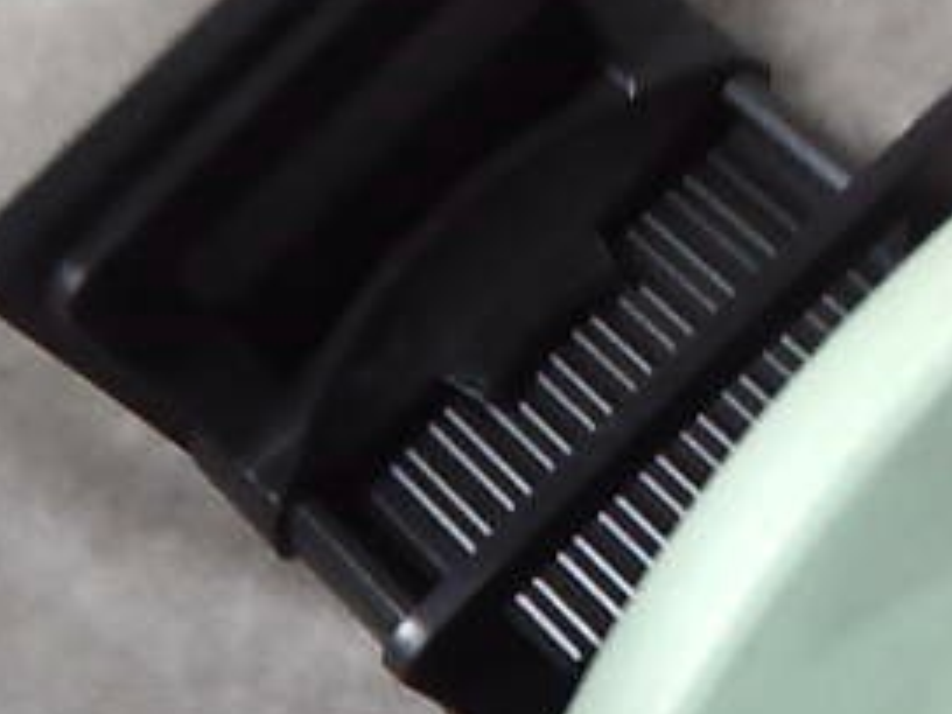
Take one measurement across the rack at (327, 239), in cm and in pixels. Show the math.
Real size: about 11.2 cm
Opposite edges: (246, 520), (715, 24)
Apparent size = sqrt((715 - 246)^2 + (520 - 24)^2) = 683 px
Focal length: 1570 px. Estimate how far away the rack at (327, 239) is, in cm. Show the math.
Depth = focal length * real size / apparent size = 1570 * 11.2 / 683 = 25.7 cm
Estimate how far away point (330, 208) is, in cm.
23.9
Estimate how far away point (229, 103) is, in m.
0.217
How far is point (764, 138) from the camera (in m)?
0.256
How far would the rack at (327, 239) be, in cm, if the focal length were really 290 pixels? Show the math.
Depth = focal length * real size / apparent size = 290 * 11.2 / 683 = 4.8 cm
